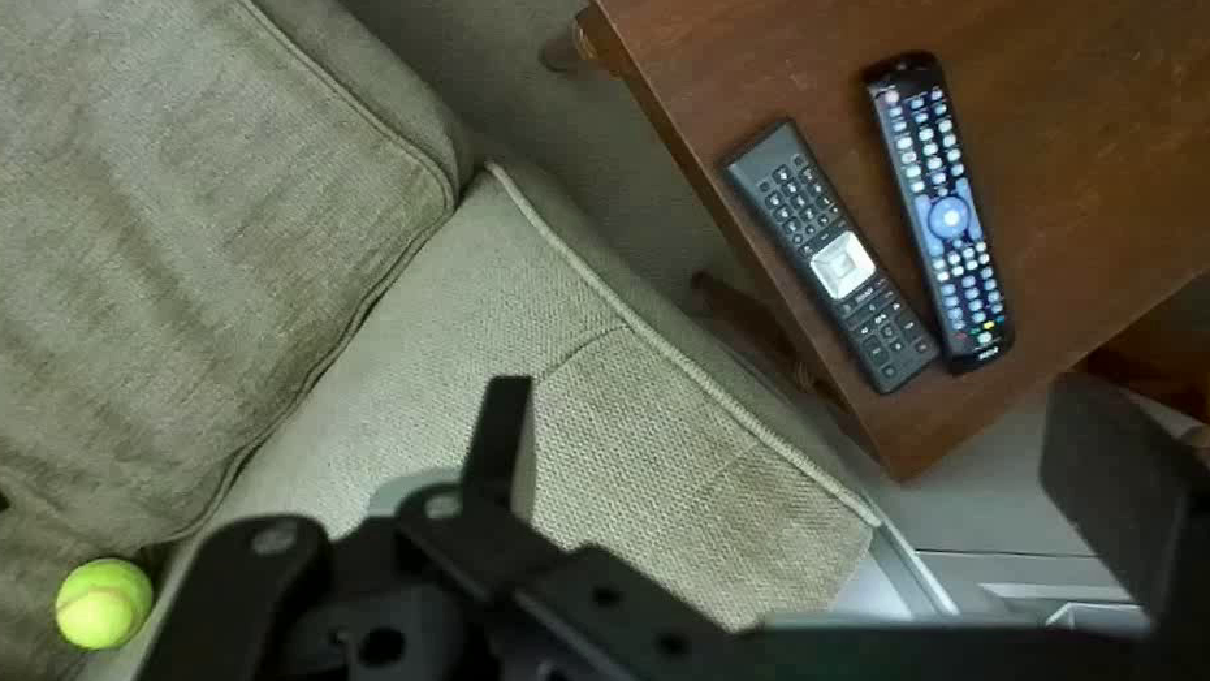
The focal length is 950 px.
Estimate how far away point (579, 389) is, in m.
0.52
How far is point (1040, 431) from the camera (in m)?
0.74
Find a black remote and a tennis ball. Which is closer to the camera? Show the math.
Black remote: pixel (773, 172), depth: about 57.8 cm
Tennis ball: pixel (103, 606), depth: about 70.7 cm
Depths: 57.8 < 70.7
Closer: black remote
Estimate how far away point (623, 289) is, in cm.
58.0
